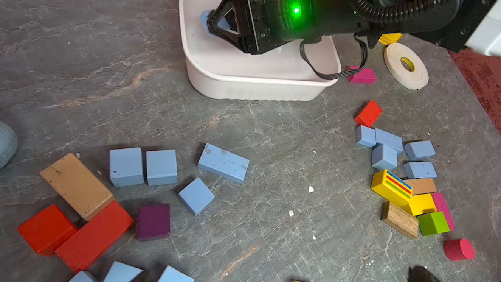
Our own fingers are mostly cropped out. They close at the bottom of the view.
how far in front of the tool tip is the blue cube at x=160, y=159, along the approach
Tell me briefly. Still 181 mm.
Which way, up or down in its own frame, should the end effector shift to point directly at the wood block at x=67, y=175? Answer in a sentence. Move down.
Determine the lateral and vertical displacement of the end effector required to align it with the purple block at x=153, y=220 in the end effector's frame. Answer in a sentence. Shift 131 mm left and 100 mm down.
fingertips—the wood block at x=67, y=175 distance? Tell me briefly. Looks like 257 mm.
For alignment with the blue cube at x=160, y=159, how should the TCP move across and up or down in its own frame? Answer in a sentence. Go 136 mm left and 63 mm down.
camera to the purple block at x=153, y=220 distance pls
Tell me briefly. 258 mm.
